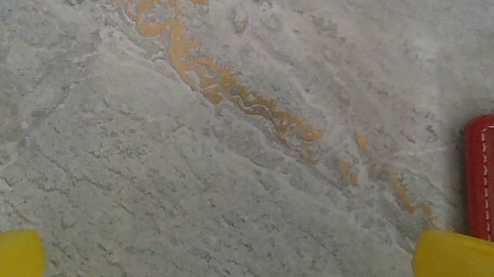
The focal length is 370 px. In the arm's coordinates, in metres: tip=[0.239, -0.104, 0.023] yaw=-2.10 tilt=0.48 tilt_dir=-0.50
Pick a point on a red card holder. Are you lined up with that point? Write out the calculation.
Red card holder: pixel (493, 135)
Where the gripper would land: (228, 238)
Error right in the image ≈ 0.071 m
Error up in the image ≈ 0.029 m
Image right, in the arm's axes = (cos(yaw), sin(yaw)) = (cos(-2.10), sin(-2.10)) = (-0.505, -0.863)
Image up, in the arm's axes = (-sin(yaw), cos(yaw)) = (0.863, -0.505)
Move = error right × image right + error up × image up = 0.071 × (-0.505, -0.863) + 0.029 × (0.863, -0.505) = (-0.011, -0.076) m
Goal = tip + move = (0.239, -0.104) + (-0.011, -0.076) = (0.228, -0.180) m
Length of the move = √((-0.011)² + (-0.076)²) = 0.077 m
Lined up (within 0.02 m)? 0.077 ≥ 0.02, so no
